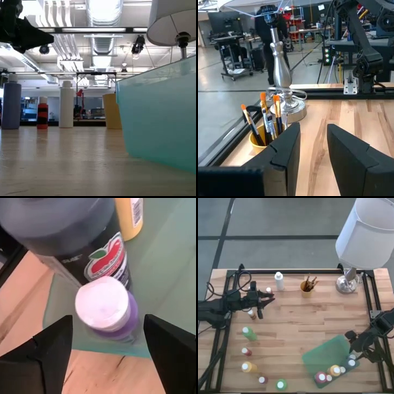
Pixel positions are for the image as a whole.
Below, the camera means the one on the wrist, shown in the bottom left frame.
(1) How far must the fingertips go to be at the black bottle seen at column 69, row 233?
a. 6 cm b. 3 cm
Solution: a. 6 cm
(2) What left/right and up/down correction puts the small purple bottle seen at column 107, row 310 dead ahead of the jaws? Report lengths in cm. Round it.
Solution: Left 0 cm, up 2 cm.
